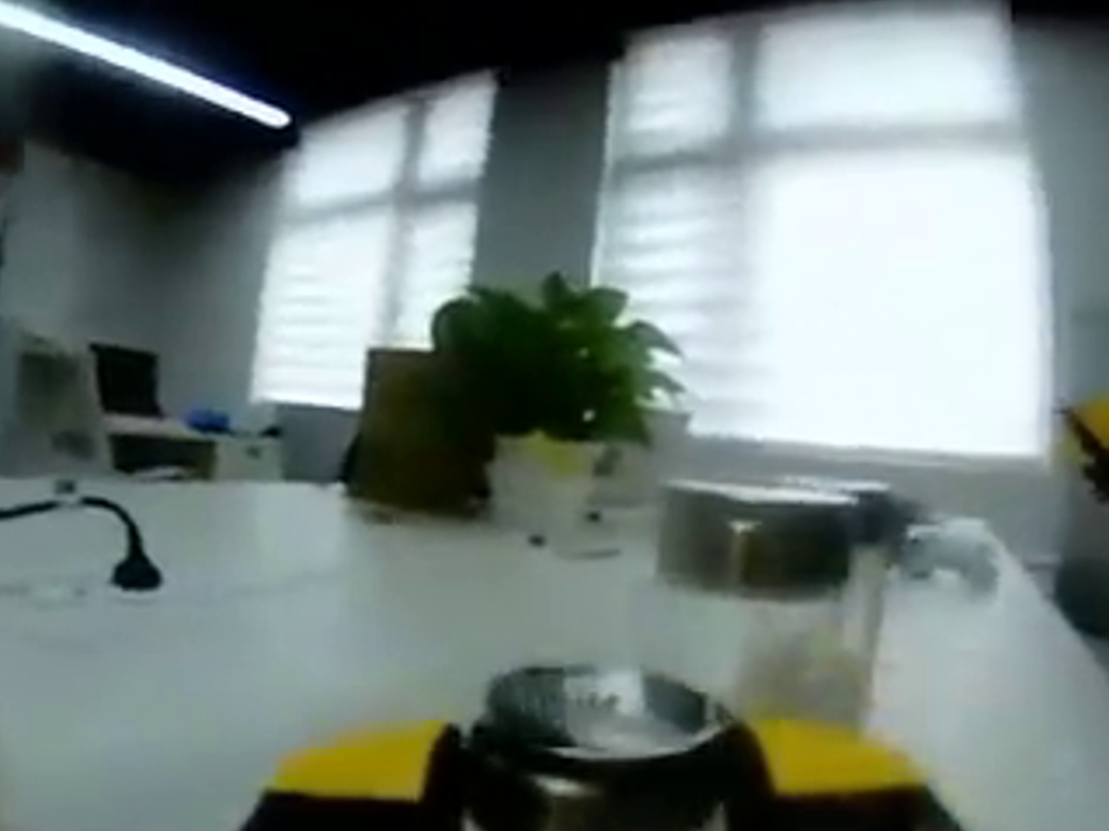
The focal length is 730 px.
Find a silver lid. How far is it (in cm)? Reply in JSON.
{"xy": [731, 537], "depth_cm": 18.0}
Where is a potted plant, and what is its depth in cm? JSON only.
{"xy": [554, 370], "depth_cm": 103.0}
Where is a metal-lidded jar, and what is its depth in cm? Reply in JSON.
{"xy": [745, 603], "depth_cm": 17.5}
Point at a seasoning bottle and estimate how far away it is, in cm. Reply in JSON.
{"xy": [599, 763], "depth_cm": 9.2}
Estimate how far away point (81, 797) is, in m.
0.167
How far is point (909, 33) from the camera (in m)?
2.381
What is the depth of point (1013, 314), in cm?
214.0
